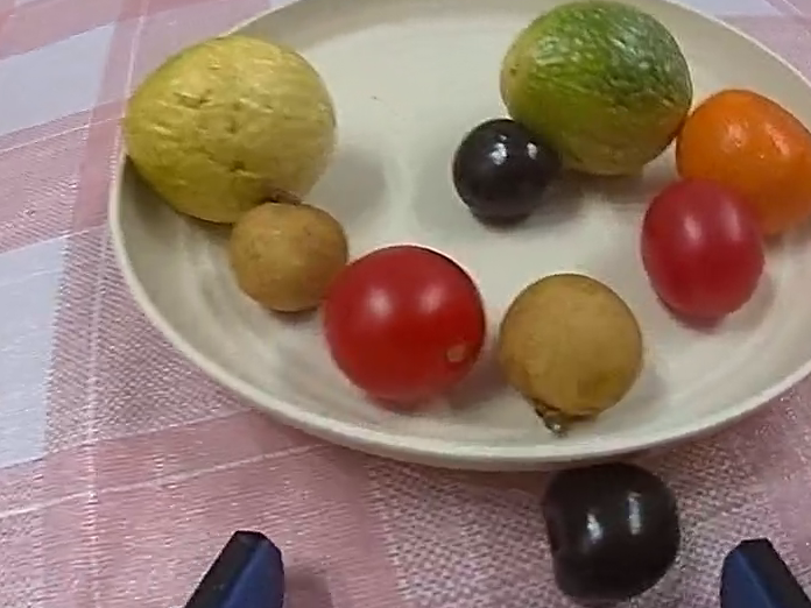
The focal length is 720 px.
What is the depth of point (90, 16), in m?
0.27
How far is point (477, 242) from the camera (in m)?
0.18
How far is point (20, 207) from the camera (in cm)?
18.7
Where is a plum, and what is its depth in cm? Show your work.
Location: (612, 530)
Edges: (548, 546), (679, 519)
Apparent size = √((679 - 548)² + (546 - 519)²) = 134 px
Actual size ≈ 2.2 cm
Depth = focal length · actual size / apparent size = 720 · 2.2 / 134 = 11.8 cm
